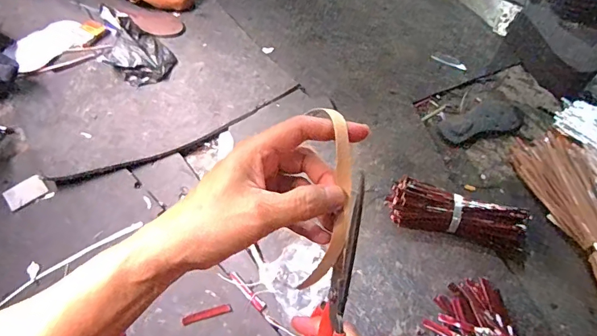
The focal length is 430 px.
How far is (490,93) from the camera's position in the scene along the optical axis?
3.591 feet

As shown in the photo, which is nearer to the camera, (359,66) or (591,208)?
(591,208)

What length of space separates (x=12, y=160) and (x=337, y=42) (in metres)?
0.82

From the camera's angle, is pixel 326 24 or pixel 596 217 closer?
pixel 596 217

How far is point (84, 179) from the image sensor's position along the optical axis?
2.845 ft

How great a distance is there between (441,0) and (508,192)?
27.46 inches

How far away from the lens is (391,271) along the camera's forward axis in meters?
0.79

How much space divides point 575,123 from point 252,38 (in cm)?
83.5

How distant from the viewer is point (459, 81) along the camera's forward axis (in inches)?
44.16

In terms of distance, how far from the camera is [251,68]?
1.09 meters

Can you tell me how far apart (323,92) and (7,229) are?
0.71 metres

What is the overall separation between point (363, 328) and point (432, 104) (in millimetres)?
592

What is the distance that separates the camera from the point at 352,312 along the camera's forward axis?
29.23 inches

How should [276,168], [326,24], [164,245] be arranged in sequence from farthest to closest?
[326,24]
[276,168]
[164,245]

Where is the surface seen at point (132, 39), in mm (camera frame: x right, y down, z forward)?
(-421, -327, 1091)

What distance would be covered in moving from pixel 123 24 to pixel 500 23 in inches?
41.98

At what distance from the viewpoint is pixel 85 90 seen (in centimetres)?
104.1

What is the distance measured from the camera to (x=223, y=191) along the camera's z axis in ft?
0.93

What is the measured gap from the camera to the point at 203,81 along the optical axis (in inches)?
42.73

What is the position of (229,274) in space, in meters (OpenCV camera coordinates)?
(-0.124, 0.192, 0.773)

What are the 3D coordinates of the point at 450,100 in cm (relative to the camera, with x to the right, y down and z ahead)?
(38.3, -17.0, 108.1)

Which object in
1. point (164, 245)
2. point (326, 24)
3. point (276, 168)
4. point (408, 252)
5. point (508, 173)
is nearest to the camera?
point (164, 245)
